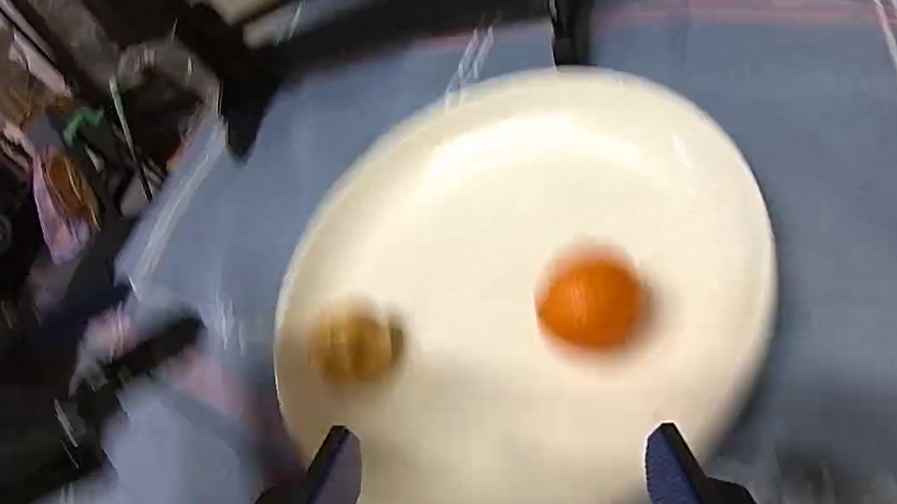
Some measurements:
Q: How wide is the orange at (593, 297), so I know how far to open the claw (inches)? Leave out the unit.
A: 1.6
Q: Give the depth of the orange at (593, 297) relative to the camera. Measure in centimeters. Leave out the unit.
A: 20.3
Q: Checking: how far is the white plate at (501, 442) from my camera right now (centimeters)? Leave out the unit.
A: 23.0
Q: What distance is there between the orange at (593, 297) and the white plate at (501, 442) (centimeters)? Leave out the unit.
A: 7.8
